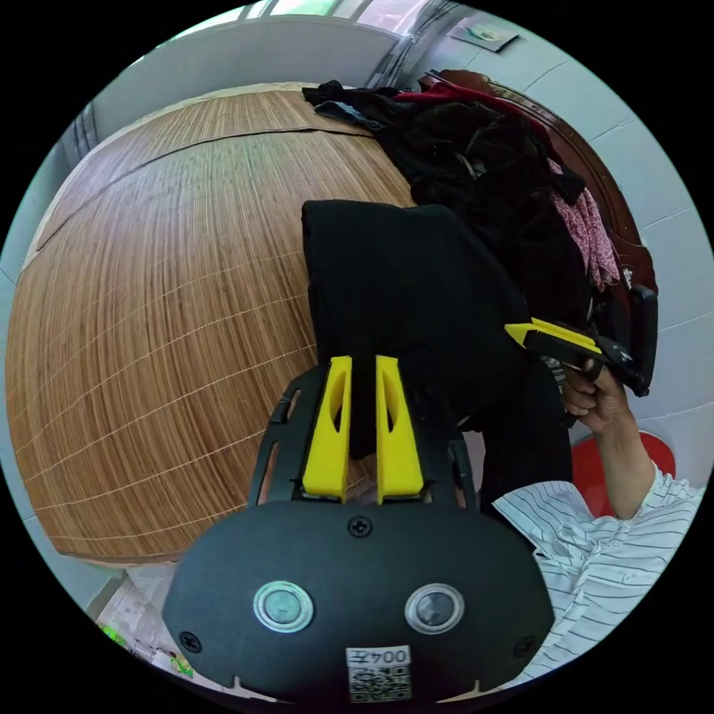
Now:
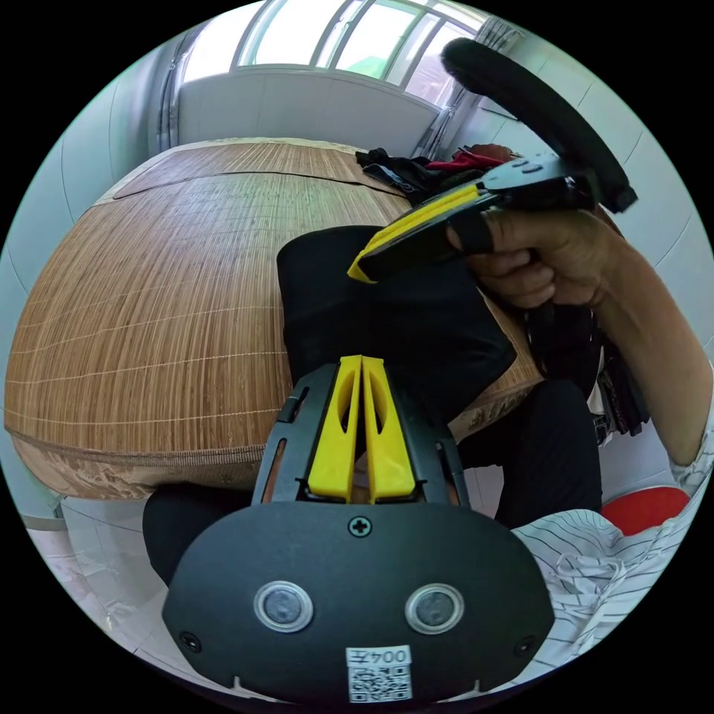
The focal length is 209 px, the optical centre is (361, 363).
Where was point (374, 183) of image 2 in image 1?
[331, 124]
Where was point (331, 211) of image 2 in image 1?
[283, 180]
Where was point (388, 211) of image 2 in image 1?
[356, 163]
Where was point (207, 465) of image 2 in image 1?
hidden
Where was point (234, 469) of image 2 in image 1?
hidden
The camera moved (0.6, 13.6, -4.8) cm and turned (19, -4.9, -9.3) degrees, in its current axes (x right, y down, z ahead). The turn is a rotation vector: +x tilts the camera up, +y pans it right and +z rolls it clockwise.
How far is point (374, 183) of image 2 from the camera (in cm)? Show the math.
Same point in image 1: (331, 124)
Lens distortion: too large to triangulate
Depth by eye: about 63.5 cm
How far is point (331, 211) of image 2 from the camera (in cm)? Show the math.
Same point in image 1: (283, 180)
Lens distortion: too large to triangulate
Depth by eye: about 44.7 cm
